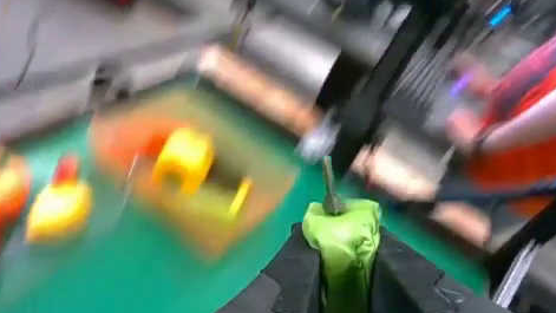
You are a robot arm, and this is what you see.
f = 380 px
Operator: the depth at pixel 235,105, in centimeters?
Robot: 79.2 centimeters
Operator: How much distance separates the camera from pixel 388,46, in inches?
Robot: 24.3 inches
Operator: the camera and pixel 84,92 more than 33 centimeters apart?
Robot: Yes
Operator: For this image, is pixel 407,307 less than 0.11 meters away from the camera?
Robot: Yes
